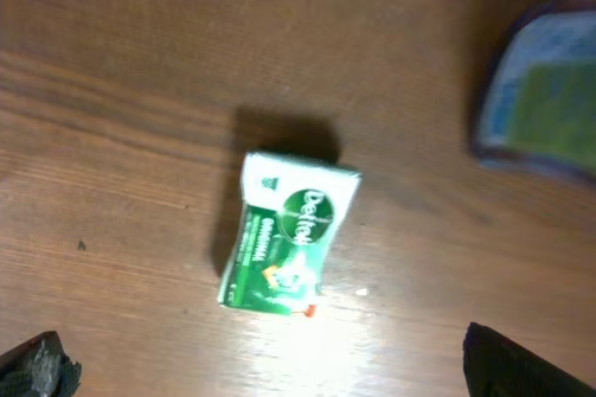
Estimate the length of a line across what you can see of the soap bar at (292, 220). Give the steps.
True size: about 8.3 cm
Edges: (275, 312), (304, 159)
Size in pixels = sqrt((304 - 275)^2 + (312 - 159)^2) = 156 px
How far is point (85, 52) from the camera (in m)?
0.186
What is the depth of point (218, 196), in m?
0.215
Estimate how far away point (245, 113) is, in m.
0.201
